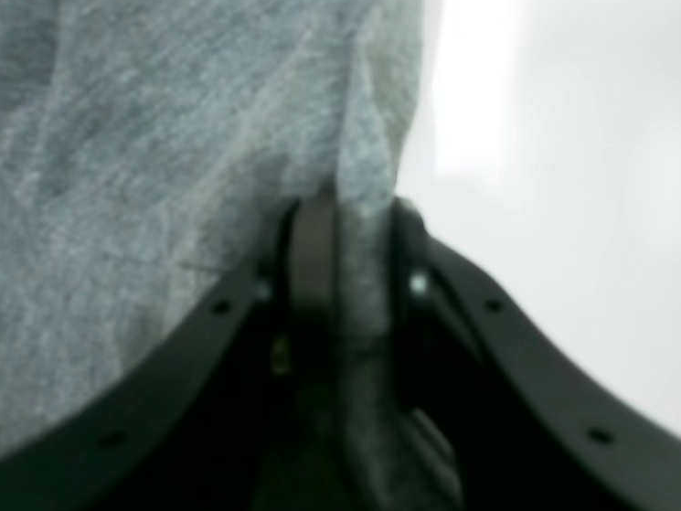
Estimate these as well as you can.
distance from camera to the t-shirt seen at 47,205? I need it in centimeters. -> 14
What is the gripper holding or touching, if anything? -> It is pinching a fold of grey cloth between its dark fingers.
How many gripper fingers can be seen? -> Two
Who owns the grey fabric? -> The photo can't show who owns the grey fabric.
